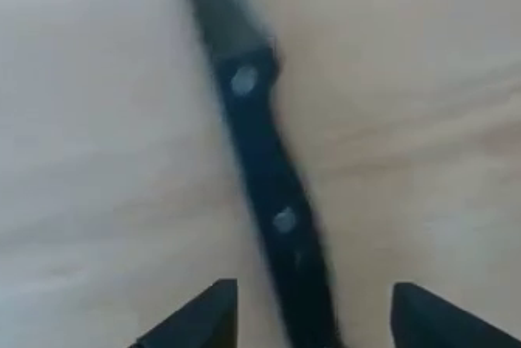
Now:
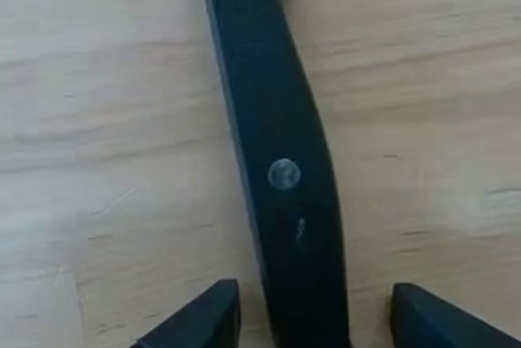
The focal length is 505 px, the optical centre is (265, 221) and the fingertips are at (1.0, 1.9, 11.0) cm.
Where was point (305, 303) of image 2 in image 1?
[306, 312]
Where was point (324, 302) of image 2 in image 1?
[320, 309]
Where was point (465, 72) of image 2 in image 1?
[403, 137]
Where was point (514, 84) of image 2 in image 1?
[437, 142]
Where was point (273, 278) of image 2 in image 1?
[284, 295]
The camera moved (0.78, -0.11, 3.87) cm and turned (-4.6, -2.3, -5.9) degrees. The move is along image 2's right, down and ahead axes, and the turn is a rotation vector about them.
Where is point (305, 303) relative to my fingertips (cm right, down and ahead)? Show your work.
Match in image 1: (306, 312)
Lens distortion: small
Without the rotation = (306, 312) rotated by (4.6, 2.3, 5.9) degrees = (318, 276)
Disparity in y = 276 - 303 = -27 px
Pixels from centre = 276 - 221 = 55 px
Depth = (focal length × move down - pixels from centre × move ahead) / disparity = (505 × (-0.11) - 55 × 3.87) / (-27) = (-55.55 - 212.85) / (-27) = -268.4 / (-27) = 9.9 cm
Right of the camera = (x - centre x) × depth / focal length = (305 - 265) × 9.9 / 505 = 0.8 cm
Down from the camera = (y - centre y) × depth / focal length = (303 - 221) × 9.9 / 505 = 1.6 cm
Offset = (right, down, depth) - fingertips = (0.8, 1.6, 9.9) - (1.0, 1.9, 11.0) = (-0.2, -0.3, -1.1) cm
Is that point where the fingertips would close? yes
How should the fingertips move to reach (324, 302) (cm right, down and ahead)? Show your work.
Match in image 1: (320, 309)
Lens distortion: small
Without the rotation = (320, 309) rotated by (4.6, 2.3, 5.9) degrees = (333, 274)
Disparity in y = 274 - 302 = -28 px
Pixels from centre = 274 - 221 = 53 px
Depth = (focal length × move down - pixels from centre × move ahead) / disparity = (505 × (-0.11) - 53 × 3.87) / (-28) = (-55.55 - 205.11) / (-28) = -260.66 / (-28) = 9.3 cm
Right of the camera = (x - centre x) × depth / focal length = (324 - 265) × 9.3 / 505 = 1.1 cm
Down from the camera = (y - centre y) × depth / focal length = (302 - 221) × 9.3 / 505 = 1.5 cm
Offset = (right, down, depth) - fingertips = (1.1, 1.5, 9.3) - (1.0, 1.9, 11.0) = (0.1, -0.4, -1.7) cm
Is that point where the fingertips would close? yes
